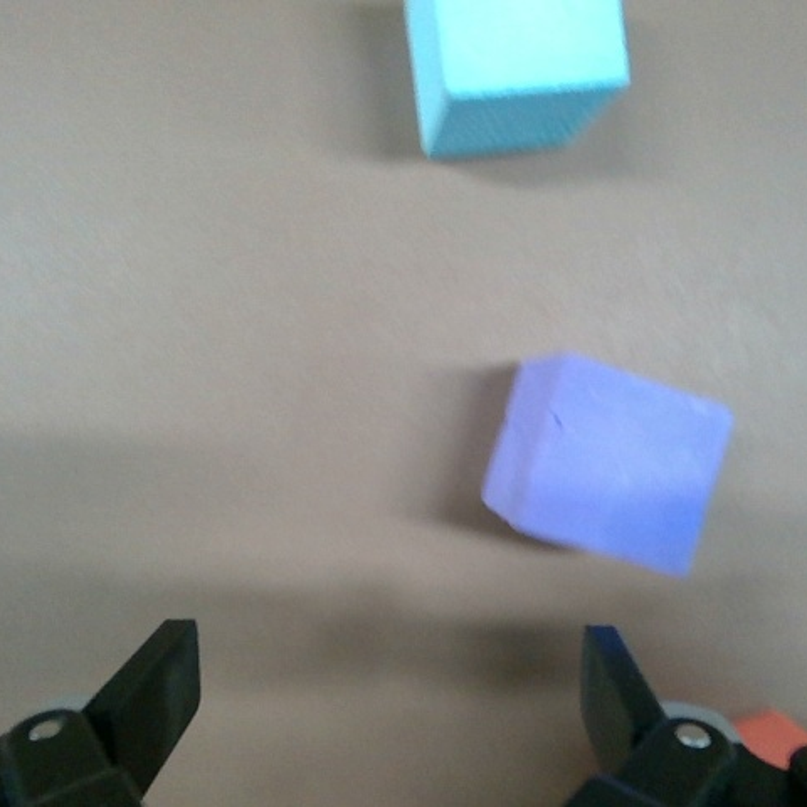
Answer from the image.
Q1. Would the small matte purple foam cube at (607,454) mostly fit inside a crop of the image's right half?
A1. Yes

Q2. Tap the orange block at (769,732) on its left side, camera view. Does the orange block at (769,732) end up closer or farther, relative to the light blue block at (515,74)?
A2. Farther

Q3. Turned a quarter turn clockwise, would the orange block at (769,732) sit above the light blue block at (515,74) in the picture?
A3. No

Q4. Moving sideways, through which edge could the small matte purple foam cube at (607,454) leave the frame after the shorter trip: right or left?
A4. Right

